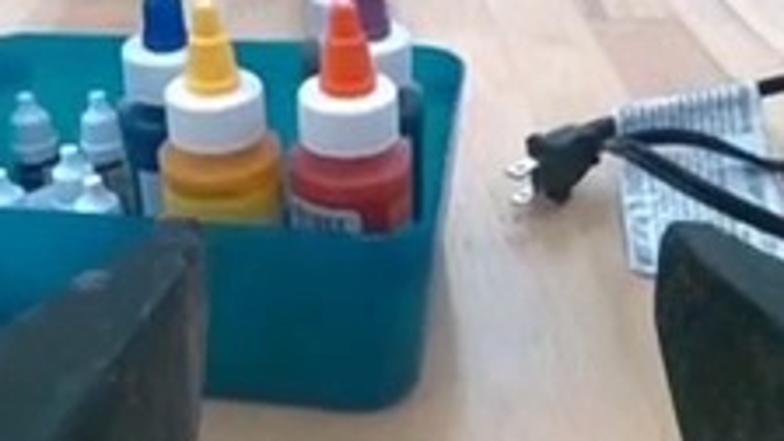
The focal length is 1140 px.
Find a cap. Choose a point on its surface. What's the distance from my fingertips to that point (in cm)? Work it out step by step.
Where the fingertips would meet: at (440, 313), depth ≈ 10.9 cm
Cap: at (218, 99), depth ≈ 29.7 cm
Forward = object depth − fingertip depth = 29.7 − 10.9 = 18.8 cm
Right of the fingertips ≈ -3.9 cm
Down from the fingertips ≈ -2.3 cm
Distance = √(forward² + right² + down²) = √(18.8² + (-3.9)² + (-2.3)²) = 19.3 cm
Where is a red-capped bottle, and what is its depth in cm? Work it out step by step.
Position in the image: (358, 155)
Edges: (350, 5), (350, 232)
Apparent span = 232 − 5 = 227 px
Physical span ≈ 6.0 cm
Distance = focal length × physical span / apparent span = 1140 × 6.0 / 227 = 30.1 cm
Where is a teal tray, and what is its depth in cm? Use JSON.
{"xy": [316, 292], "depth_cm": 29.7}
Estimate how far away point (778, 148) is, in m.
0.448
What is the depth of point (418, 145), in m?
0.323
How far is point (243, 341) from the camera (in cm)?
31.7
